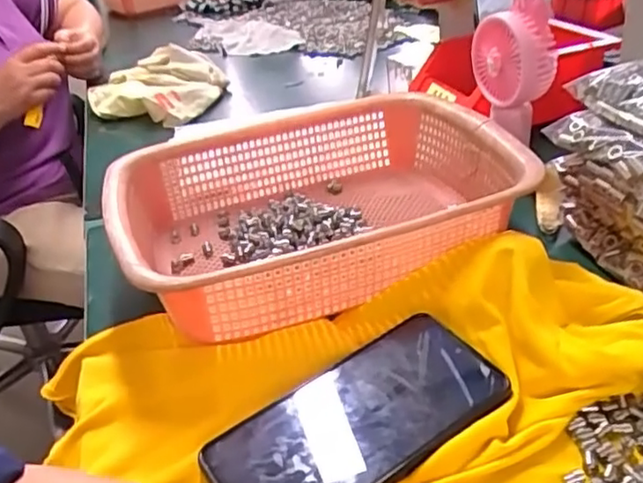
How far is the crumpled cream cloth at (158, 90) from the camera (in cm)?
85.9
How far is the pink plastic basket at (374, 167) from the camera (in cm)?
48.8
